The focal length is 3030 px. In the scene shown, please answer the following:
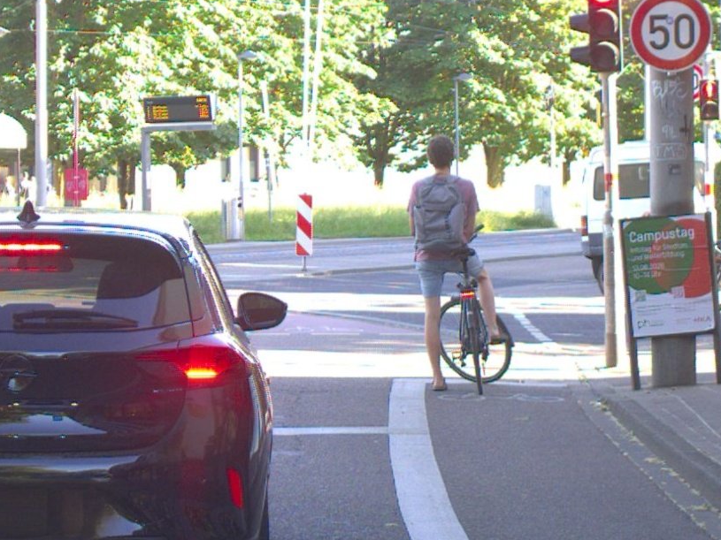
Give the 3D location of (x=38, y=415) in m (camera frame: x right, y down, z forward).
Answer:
(-1.04, 0.47, 9.73)

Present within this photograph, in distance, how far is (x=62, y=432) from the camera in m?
9.71

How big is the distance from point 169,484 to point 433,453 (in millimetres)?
7682

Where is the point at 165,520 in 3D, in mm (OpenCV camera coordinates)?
(-626, 804, 9756)

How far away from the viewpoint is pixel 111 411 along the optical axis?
9.90 meters

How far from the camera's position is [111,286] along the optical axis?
390 inches

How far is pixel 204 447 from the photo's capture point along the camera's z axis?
9752mm

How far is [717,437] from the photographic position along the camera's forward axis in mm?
17361

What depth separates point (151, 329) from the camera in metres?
9.86

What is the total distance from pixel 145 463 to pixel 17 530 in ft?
1.52

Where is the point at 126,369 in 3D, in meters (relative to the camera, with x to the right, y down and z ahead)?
(-0.74, 0.32, 9.66)

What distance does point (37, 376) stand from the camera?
9.70 m

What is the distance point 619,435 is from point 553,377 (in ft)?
18.7

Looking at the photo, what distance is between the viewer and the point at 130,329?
32.3ft

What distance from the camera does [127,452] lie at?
31.9ft

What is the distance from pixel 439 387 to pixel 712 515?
842 cm
